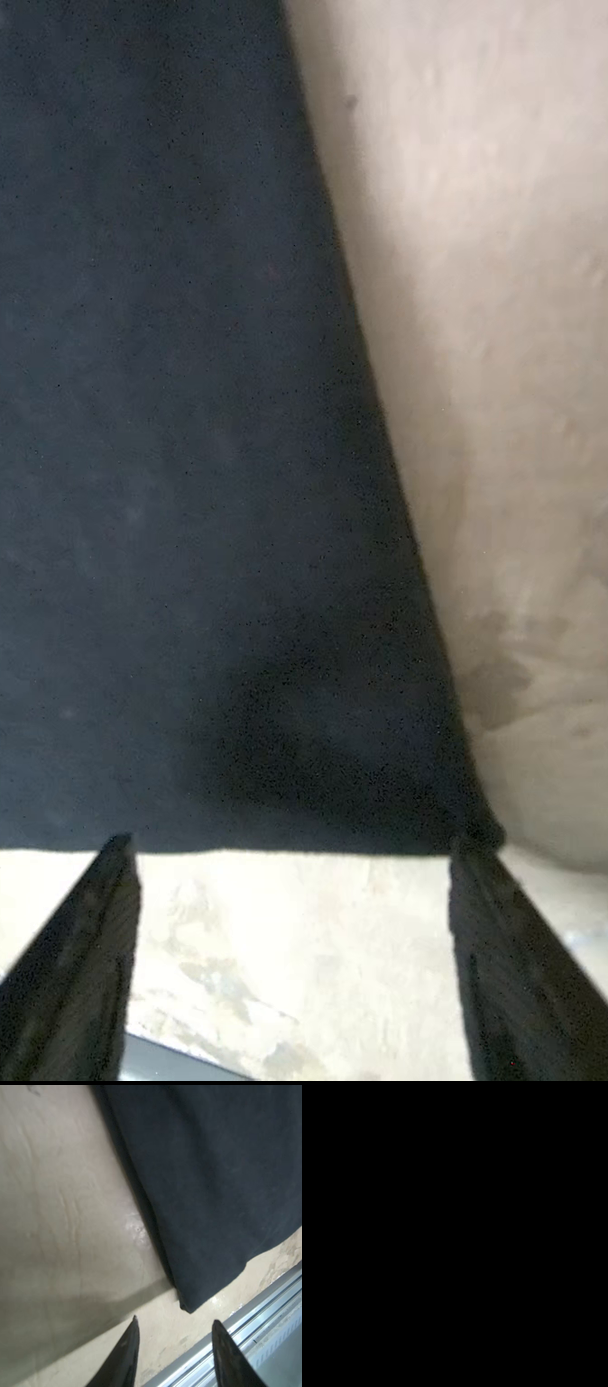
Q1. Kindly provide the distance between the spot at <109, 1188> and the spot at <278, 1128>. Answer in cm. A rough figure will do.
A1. Approximately 11 cm

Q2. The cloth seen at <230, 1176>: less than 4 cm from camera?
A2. No

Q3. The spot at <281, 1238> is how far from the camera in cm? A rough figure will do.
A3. Approximately 15 cm

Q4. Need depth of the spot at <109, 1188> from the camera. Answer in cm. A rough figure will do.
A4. Approximately 8 cm

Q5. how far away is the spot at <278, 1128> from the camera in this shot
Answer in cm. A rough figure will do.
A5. Approximately 9 cm

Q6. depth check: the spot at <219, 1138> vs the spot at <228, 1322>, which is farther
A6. The spot at <228, 1322>

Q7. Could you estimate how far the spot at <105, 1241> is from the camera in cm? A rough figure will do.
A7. Approximately 9 cm

